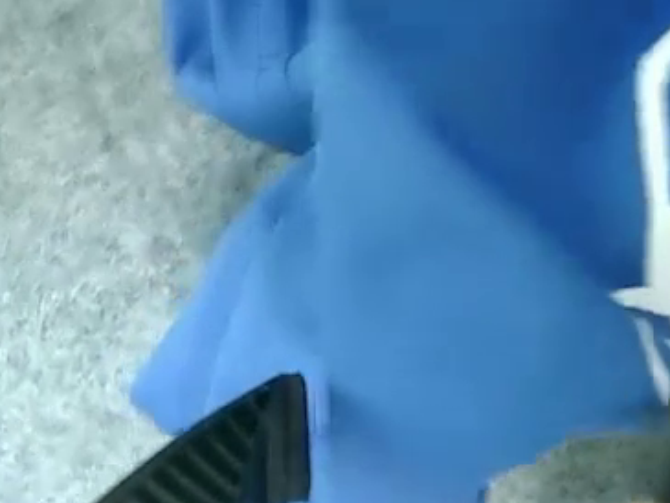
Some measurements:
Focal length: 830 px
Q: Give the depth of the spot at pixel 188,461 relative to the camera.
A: ~110 millimetres
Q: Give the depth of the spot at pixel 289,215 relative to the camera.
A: ~190 millimetres
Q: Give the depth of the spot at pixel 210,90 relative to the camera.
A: ~184 millimetres
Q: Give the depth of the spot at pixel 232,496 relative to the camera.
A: ~104 millimetres
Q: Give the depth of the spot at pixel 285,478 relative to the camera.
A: ~126 millimetres
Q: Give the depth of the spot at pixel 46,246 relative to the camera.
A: ~205 millimetres
